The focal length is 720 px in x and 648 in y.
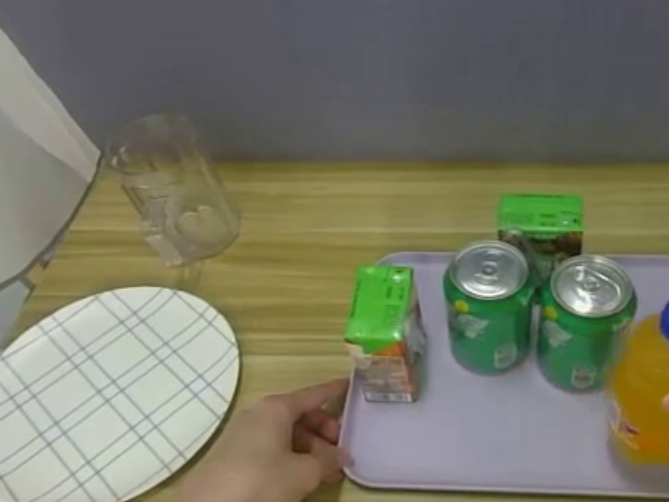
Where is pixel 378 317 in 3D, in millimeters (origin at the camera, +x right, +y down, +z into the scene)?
(31, 48, 488)

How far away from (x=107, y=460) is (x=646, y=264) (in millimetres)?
452

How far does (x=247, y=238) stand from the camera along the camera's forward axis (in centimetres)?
70.2

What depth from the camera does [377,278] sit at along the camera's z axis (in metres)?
0.51

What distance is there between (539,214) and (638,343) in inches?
6.03

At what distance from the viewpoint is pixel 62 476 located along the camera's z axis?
22.71 inches

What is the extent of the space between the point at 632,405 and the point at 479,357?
5.56 inches

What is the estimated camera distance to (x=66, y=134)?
722 millimetres

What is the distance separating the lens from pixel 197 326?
0.64 metres

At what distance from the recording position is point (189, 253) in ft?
2.19

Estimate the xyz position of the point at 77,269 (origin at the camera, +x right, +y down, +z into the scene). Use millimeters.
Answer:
(-225, 15, 707)

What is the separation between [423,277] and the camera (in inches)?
24.55

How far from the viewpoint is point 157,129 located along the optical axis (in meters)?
0.63

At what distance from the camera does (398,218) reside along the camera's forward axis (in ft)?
2.24

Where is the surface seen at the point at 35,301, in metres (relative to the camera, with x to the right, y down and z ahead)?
(-0.252, 0.044, 0.688)
